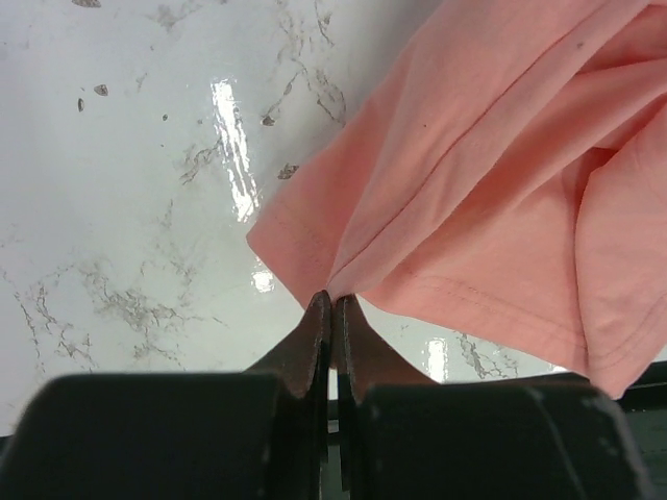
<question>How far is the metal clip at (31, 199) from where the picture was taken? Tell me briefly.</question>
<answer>This photo doesn't show any metal clip.</answer>
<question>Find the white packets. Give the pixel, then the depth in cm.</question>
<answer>I don't see any white packets in this image.</answer>
